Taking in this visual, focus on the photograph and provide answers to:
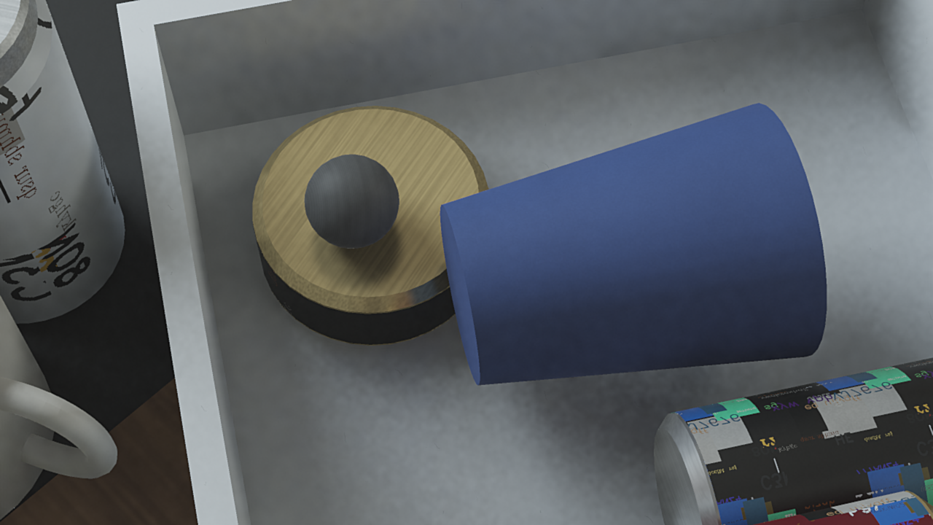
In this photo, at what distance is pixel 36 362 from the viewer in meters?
0.574

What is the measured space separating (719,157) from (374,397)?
15.4cm

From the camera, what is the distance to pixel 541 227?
0.510 m

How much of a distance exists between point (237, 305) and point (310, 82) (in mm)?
90

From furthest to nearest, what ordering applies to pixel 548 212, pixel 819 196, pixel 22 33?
pixel 819 196, pixel 548 212, pixel 22 33

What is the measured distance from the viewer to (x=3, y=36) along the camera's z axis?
0.473 meters

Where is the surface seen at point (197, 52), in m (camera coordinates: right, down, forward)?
(-0.097, -0.076, 0.586)

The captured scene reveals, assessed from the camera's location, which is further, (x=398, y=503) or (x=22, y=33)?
(x=398, y=503)

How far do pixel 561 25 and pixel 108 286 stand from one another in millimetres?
198

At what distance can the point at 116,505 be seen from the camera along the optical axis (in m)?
0.563

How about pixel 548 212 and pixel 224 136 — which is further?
pixel 224 136

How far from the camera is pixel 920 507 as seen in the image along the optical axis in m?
0.466

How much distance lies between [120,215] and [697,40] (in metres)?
0.238

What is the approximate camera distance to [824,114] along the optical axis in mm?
637

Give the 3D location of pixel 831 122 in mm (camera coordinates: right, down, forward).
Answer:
(143, -55, 636)

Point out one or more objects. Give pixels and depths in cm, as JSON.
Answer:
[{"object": "can", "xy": [383, 272], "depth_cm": 56.4}, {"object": "ball", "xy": [351, 201], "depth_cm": 54.2}]

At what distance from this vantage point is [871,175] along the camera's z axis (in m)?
0.625

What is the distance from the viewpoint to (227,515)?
484mm
